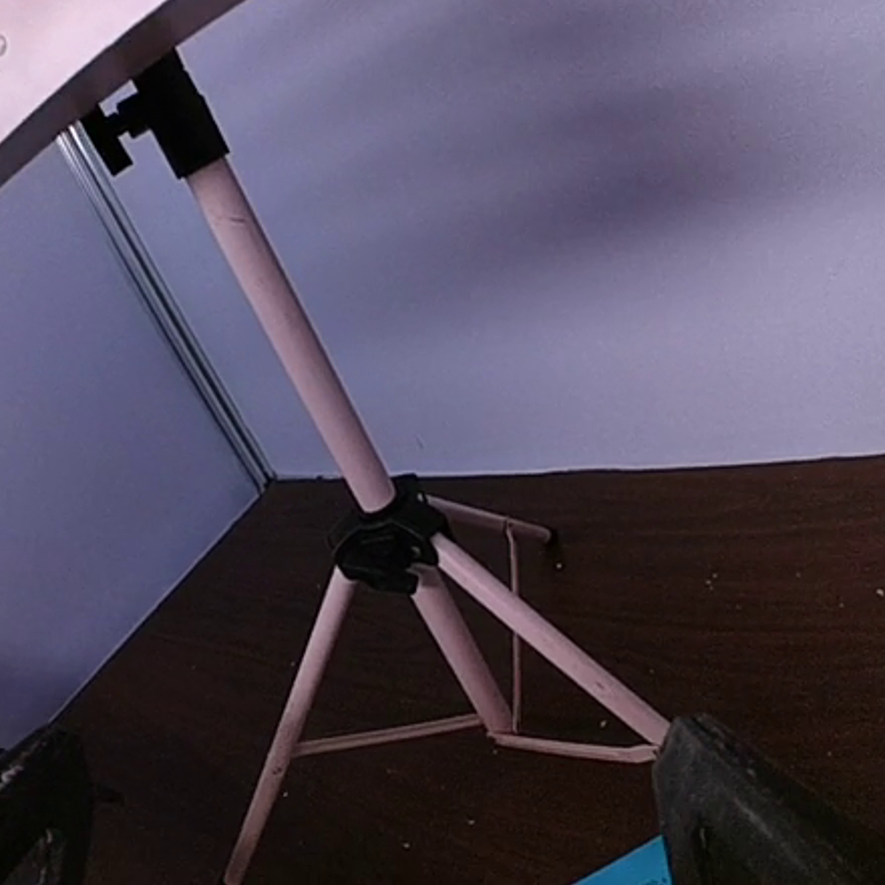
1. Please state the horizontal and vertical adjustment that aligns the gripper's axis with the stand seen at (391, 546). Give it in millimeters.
right: 11 millimeters, then down: 94 millimeters
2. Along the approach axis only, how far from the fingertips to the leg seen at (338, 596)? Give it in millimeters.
roughly 205 millimeters
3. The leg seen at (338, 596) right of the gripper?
no
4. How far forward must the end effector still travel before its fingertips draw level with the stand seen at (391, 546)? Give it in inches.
roughly 8 inches
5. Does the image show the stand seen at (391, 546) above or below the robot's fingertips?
above
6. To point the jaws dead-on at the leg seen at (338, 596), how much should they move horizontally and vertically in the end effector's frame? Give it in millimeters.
left: 14 millimeters, then down: 132 millimeters
